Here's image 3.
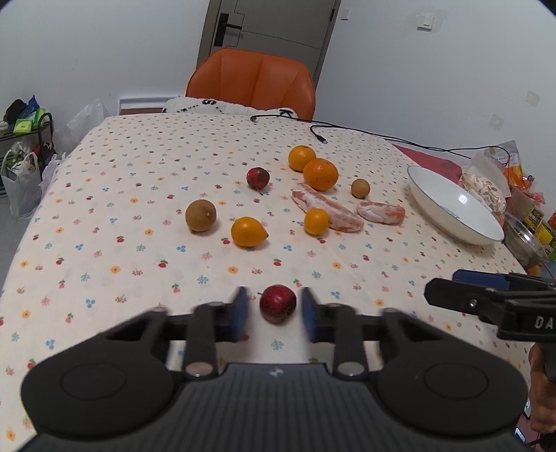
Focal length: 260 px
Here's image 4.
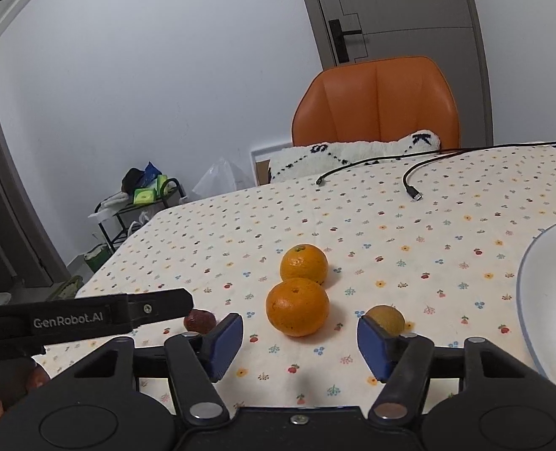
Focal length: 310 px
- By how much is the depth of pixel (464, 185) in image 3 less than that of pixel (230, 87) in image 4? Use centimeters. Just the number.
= 110.8
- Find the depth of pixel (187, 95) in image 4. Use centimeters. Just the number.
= 166.4
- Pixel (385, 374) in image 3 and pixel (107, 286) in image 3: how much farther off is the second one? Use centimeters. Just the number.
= 9.6
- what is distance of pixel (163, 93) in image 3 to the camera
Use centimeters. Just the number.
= 139.6
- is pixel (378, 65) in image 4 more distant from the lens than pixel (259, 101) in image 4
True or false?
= false
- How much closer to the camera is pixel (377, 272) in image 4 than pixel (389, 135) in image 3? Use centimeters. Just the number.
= 95.4
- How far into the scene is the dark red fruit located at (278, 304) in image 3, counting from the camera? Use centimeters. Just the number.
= 15.5
